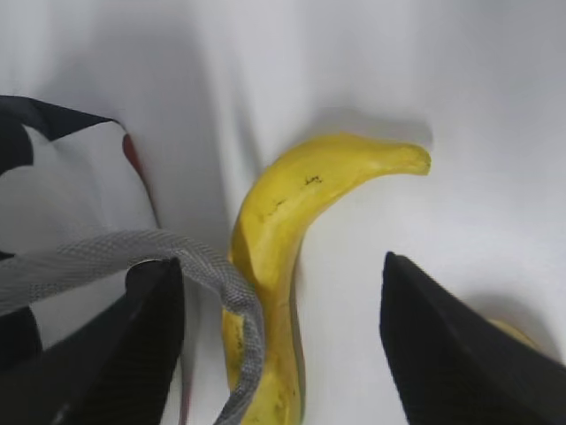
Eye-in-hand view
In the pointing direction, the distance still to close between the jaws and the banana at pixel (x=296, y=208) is 9.1 cm.
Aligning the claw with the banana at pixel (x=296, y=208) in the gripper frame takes 0.9 cm to the right and 2.0 cm down.
